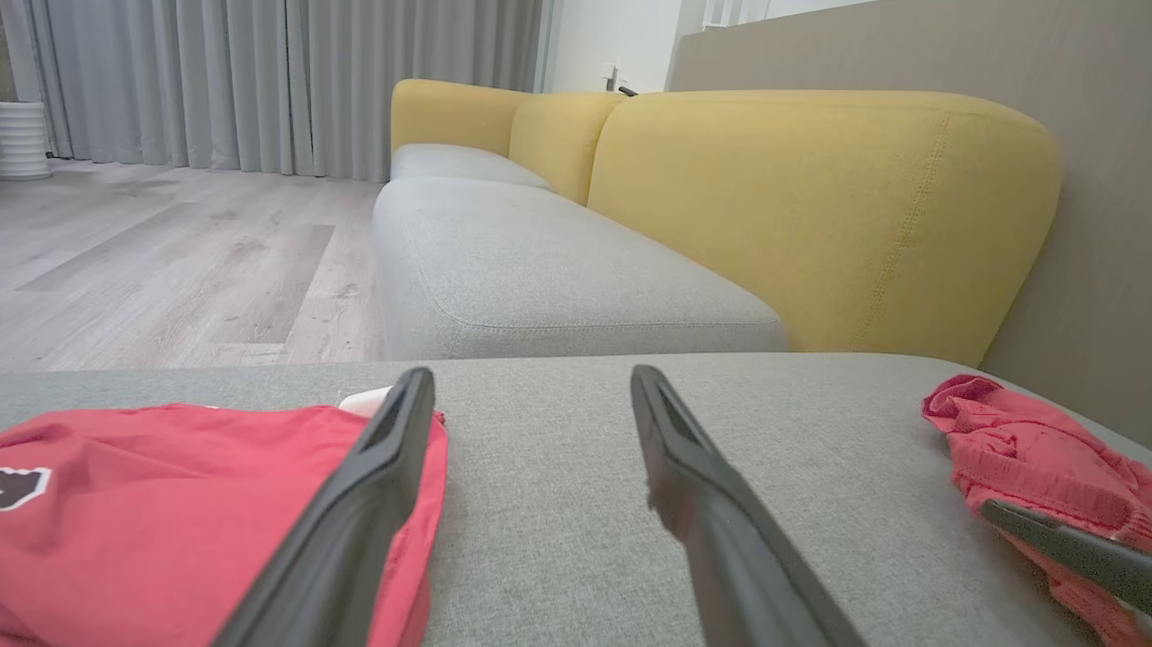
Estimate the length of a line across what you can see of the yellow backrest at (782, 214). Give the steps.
True size ≈ 109.9 cm
Edges: (588, 198), (1044, 236)
Apparent size = √((1044 - 588)² + (236 - 198)²) = 458 px
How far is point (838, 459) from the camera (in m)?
0.320
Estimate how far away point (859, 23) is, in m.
1.040
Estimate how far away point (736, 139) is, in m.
0.953
